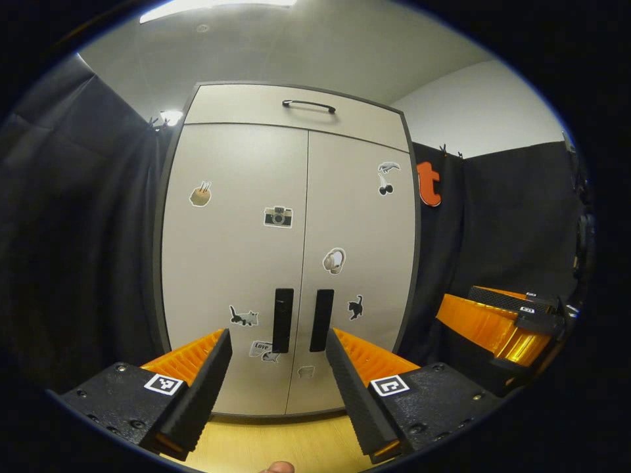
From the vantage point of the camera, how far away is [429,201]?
42.37 inches

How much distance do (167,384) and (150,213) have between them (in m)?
0.912

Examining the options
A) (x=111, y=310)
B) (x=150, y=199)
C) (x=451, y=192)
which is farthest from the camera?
(x=451, y=192)

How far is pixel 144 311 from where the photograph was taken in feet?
2.002

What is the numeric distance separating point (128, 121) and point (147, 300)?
2.778 feet

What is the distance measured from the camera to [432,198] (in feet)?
3.541

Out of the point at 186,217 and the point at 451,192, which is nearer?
the point at 186,217

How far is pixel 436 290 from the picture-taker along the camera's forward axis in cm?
101.3

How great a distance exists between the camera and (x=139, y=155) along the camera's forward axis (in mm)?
579

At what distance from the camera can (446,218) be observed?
1.060 metres

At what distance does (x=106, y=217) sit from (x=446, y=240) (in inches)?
61.84

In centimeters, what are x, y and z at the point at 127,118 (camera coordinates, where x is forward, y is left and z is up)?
(41.3, 66.1, 51.6)

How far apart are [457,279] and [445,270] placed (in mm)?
99

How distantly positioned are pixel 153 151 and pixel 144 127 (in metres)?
0.157

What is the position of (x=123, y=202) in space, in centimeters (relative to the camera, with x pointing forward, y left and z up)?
(52.8, 69.9, 15.4)

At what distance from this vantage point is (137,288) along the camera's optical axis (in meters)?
0.587

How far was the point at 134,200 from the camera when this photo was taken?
0.590 meters

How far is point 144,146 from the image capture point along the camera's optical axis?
60.0 centimetres

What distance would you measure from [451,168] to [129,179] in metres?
1.684

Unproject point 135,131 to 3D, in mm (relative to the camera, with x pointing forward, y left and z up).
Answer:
(493, 680, 491)

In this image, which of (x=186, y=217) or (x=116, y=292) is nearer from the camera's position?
(x=186, y=217)

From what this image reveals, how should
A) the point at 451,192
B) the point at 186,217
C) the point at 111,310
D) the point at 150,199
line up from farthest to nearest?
the point at 451,192
the point at 150,199
the point at 111,310
the point at 186,217

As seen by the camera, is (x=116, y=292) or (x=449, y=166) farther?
(x=449, y=166)
